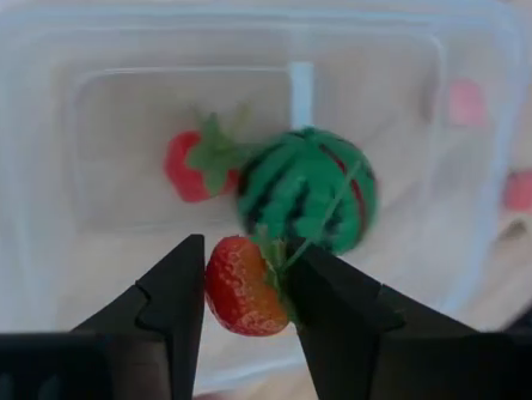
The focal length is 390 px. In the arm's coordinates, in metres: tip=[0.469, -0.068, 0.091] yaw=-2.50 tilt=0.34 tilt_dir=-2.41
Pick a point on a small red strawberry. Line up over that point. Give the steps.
Small red strawberry: pixel (243, 285)
Going straight down, the gripper lands at: (249, 255)
Gap right in the picture ≈ -0.009 m
Gap up in the picture ≈ 0.000 m
Picture right, in the arm's axes = (cos(yaw), sin(yaw)) = (cos(-2.50), sin(-2.50)) = (-0.801, -0.598)
Picture up, in the arm's axes = (-sin(yaw), cos(yaw)) = (0.598, -0.801)
Move = gap right × picture right + gap up × picture up = -0.009 × (-0.801, -0.598) + 0.000 × (0.598, -0.801) = (0.007, 0.005) m
New position = tip + move = (0.469, -0.068) + (0.007, 0.005) = (0.476, -0.063) m
Distance to move = √(0.007² + 0.005²) = 0.009 m
Already lined up (within 0.02 m)? 0.009 < 0.02, so yes
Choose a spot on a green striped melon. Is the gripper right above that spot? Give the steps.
Green striped melon: pixel (306, 204)
Going straight down, the gripper lands at: (249, 255)
Gap right in the picture ≈ 0.041 m
Gap up in the picture ≈ -0.002 m
Picture right, in the arm's axes = (cos(yaw), sin(yaw)) = (cos(-2.50), sin(-2.50)) = (-0.801, -0.598)
Picture up, in the arm's axes = (-sin(yaw), cos(yaw)) = (0.598, -0.801)
Move = gap right × picture right + gap up × picture up = 0.041 × (-0.801, -0.598) + (-0.002) × (0.598, -0.801) = (-0.034, -0.023) m
New position = tip + move = (0.469, -0.068) + (-0.034, -0.023) = (0.435, -0.091) m
Distance to move = √((-0.034)² + (-0.023)²) = 0.041 m
Lined up (within 0.02 m)? 0.041 ≥ 0.02, so no
